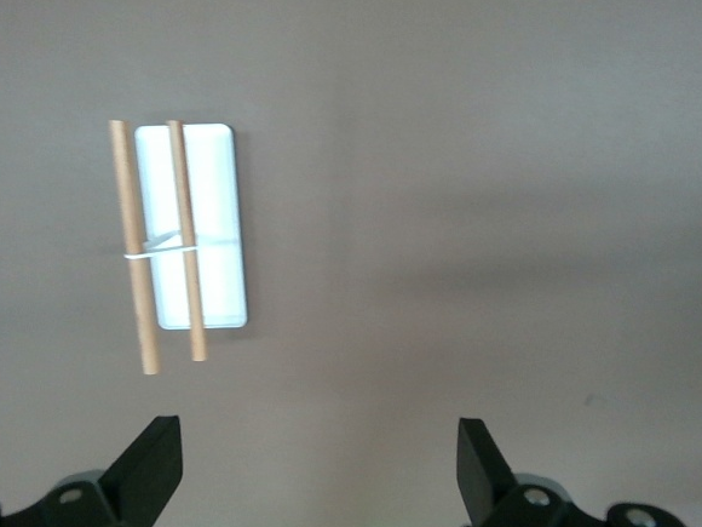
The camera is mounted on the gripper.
Input: i need the depth for the spot at pixel (275, 80)
a. 27.8 centimeters
b. 53.0 centimeters
Output: b.
Input: How much more distant from the viewpoint is the spot at pixel (644, 487) than the spot at pixel (592, 46)?
a. 5.5 centimeters
b. 13.1 centimeters
c. 3.6 centimeters
d. 8.5 centimeters
Output: b.
Input: Where along the depth axis is the spot at pixel (201, 505), counting from the camera?
a. 22.1 centimeters
b. 37.9 centimeters
c. 64.9 centimeters
Output: c.
Input: How far from the camera would you say the spot at pixel (506, 215) is?
a. 18.1 centimeters
b. 57.2 centimeters
c. 32.2 centimeters
d. 10.2 centimeters
Output: b.
Input: How far into the scene is the spot at pixel (674, 474), counting from the camera?
a. 42.6 centimeters
b. 66.0 centimeters
Output: b.
Input: Report the depth value at the spot at pixel (93, 521).
a. 16.1 centimeters
b. 9.8 centimeters
Output: b.
Input: How much distance lies between the spot at pixel (674, 474) and the spot at pixel (644, 487), point to point?
a. 4.6 centimeters
b. 7.4 centimeters
Output: a.
